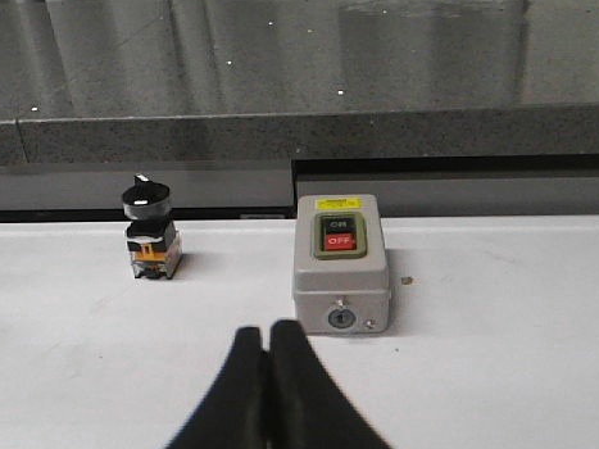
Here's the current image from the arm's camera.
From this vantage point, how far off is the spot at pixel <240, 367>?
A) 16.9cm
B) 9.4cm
B
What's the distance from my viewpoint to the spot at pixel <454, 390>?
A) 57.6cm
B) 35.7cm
B
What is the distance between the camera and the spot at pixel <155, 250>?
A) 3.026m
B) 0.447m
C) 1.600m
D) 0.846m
B
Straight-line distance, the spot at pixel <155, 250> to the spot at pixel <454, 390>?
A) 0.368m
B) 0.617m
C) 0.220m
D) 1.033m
C
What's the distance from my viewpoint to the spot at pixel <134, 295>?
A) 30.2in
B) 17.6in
B
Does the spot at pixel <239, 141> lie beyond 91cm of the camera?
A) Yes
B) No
B
